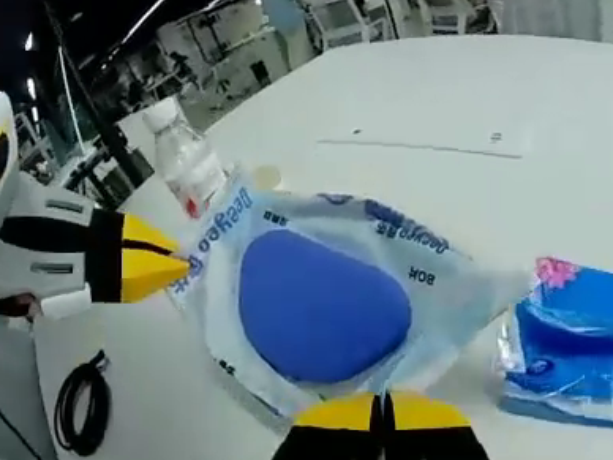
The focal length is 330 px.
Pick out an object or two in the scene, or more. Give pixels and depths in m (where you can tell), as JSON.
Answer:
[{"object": "white table", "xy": [610, 174], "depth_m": 0.222}, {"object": "blue tissue pack", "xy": [602, 348], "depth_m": 0.124}, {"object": "black cable coil", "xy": [81, 403]}]

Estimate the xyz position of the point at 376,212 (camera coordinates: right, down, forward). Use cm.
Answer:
(3.8, -0.9, 17.6)

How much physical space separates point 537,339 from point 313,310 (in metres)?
0.129

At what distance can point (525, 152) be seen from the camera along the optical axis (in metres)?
0.294

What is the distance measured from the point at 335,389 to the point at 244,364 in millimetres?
59

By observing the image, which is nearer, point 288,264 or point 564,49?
point 288,264

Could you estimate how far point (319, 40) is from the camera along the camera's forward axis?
3282 millimetres

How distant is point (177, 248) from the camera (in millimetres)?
200

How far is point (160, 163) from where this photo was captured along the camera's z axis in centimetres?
28.9

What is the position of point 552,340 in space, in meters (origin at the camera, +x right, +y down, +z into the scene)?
(0.136, 0.063, 0.143)

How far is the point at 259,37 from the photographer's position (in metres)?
4.006

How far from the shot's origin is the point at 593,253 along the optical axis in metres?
0.182

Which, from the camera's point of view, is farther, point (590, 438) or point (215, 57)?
point (215, 57)

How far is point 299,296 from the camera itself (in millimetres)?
177

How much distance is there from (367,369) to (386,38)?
11.171 feet

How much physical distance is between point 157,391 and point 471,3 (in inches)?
115.17

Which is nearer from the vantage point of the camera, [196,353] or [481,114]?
[196,353]

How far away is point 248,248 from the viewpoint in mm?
211
